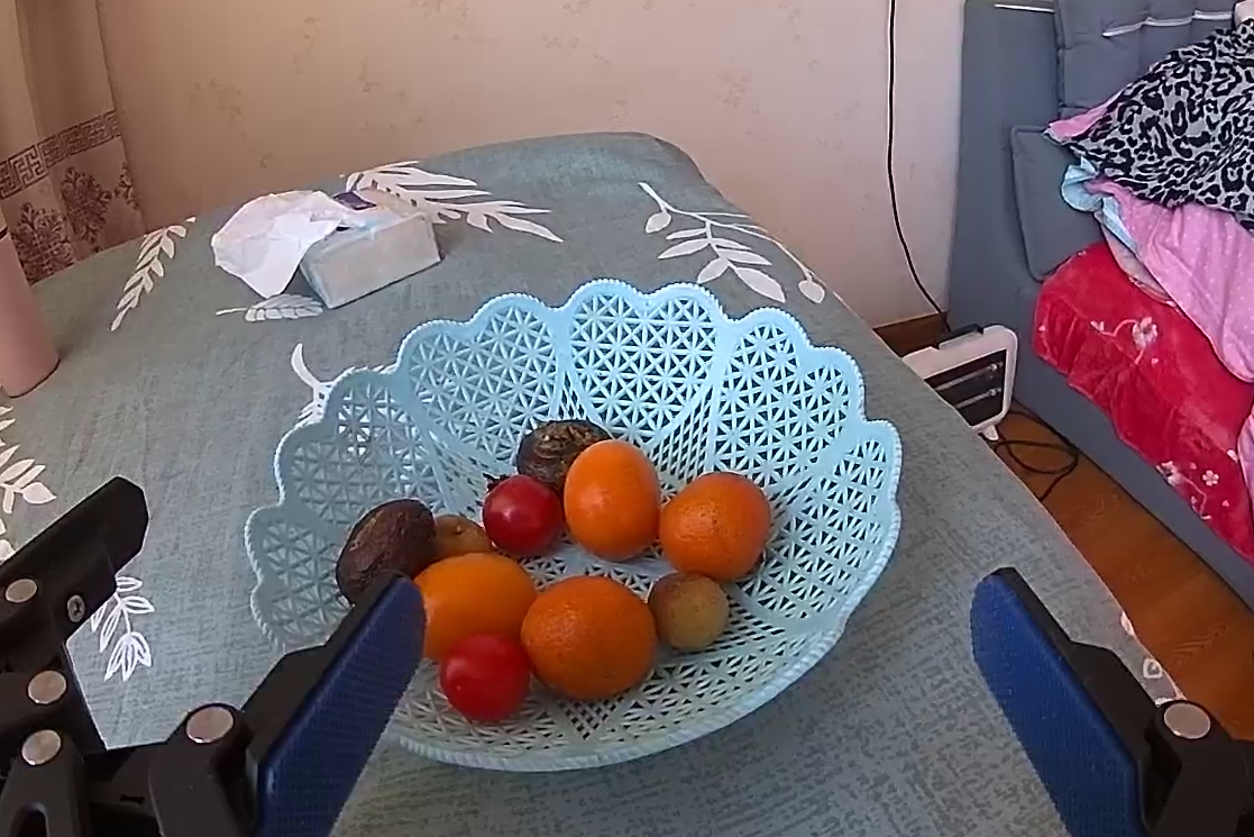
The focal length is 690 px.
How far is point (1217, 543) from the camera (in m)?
0.969
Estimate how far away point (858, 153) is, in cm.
140.7
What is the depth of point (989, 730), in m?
0.168
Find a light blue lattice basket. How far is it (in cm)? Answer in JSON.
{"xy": [714, 392], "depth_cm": 28.7}
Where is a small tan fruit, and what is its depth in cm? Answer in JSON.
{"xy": [689, 610], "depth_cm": 20.1}
